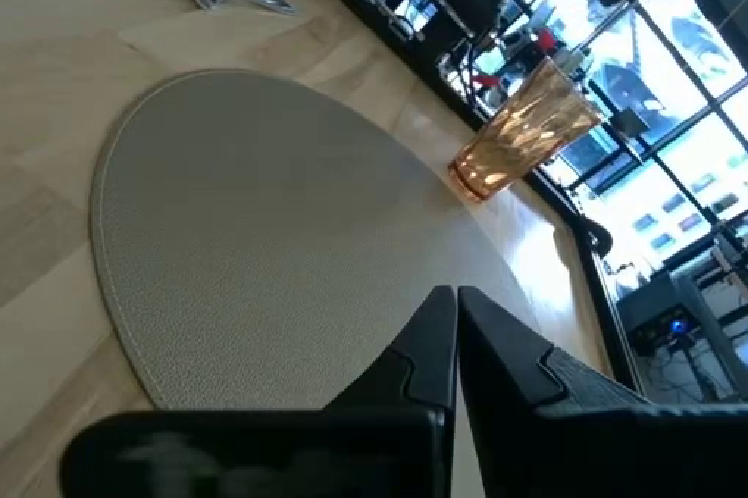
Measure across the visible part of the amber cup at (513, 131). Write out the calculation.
Real size ≈ 7.0 cm
Endpoints: (496, 114), (542, 160)
Size in pixels = √((542 − 496)² + (160 − 114)²) = 65 px
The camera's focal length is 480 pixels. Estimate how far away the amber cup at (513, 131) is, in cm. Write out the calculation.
Distance = focal length × real size ÷ size in pixels = 480 × 7.0 ÷ 65 = 51.7 cm
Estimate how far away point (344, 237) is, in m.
0.329
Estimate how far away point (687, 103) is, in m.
3.877
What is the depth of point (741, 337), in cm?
311.9
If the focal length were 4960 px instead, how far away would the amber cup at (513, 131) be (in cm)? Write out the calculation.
Distance = focal length × real size ÷ size in pixels = 4960 × 7.0 ÷ 65 = 534.2 cm
